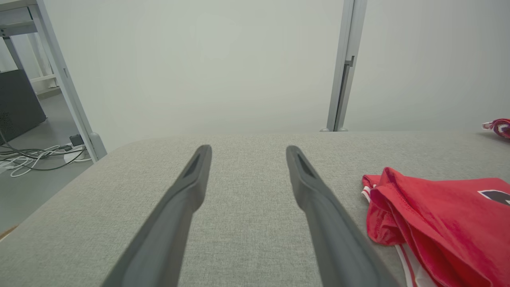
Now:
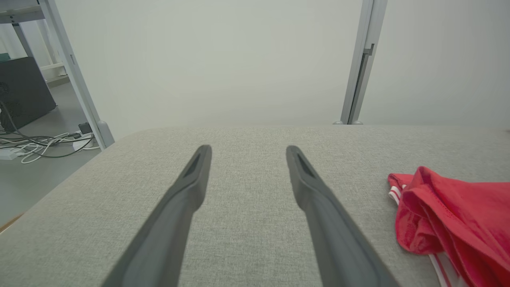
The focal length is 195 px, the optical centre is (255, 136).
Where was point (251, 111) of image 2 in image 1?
[242, 121]
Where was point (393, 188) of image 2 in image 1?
[365, 188]
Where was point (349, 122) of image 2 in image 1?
[335, 129]
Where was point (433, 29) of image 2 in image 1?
[408, 41]
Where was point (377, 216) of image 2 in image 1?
[351, 213]
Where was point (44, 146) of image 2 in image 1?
[34, 158]
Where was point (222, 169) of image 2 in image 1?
[212, 176]
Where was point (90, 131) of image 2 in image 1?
[81, 143]
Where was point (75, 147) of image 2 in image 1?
[66, 160]
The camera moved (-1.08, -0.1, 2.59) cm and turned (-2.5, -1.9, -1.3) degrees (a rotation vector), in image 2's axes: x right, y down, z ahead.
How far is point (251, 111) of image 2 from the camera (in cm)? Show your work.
Same point in image 1: (242, 121)
Lens distortion: small
Corrected for the turn = (242, 121) rotated by (2.5, 1.9, 1.3) degrees = (249, 112)
Parallax in x = 249 - 251 = -2 px, too small to triangulate
Estimated depth ≈ 75.4 cm
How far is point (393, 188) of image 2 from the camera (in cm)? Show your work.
Same point in image 1: (365, 188)
Lens distortion: small
Corrected for the turn = (365, 188) rotated by (2.5, 1.9, 1.3) degrees = (371, 182)
Parallax in x = 371 - 393 = -22 px
Pixels from centre = 371 - 255 = 116 px
Depth = (focal length × move right - pixels from centre × move ahead) / parallax = (195 × (-1.08) - 116 × 2.59) / (-22) = (-210.6 - 300.44) / (-22) = -511.04 / (-22) = 23.2 cm
